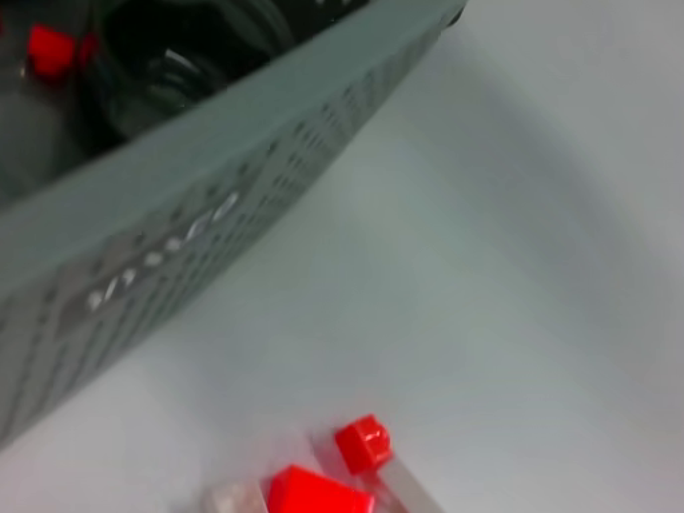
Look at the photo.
Q: What distance is the storage bin located at (219, 138) from the camera at in cm? Answer in a sentence.
A: Along the camera's viewing axis, the storage bin located at (219, 138) is 13 cm out.
Q: I'm trying to tell which is farther from the camera, the surface at (2, 30) or the surface at (649, 154). Answer in a sentence.
A: Checking the surface at (2, 30) against the surface at (649, 154), the farther from the camera turns out to be the surface at (649, 154).
Q: For this image, determine the depth of the surface at (482, 221). Report lengths in cm. Answer in a sentence.
A: The surface at (482, 221) lies at roughly 37 cm from the camera.
Q: what is distance of the surface at (354, 241) to the camera
Report lengths in cm. Answer in a sentence.
A: The surface at (354, 241) appears at a camera distance of 33 cm.
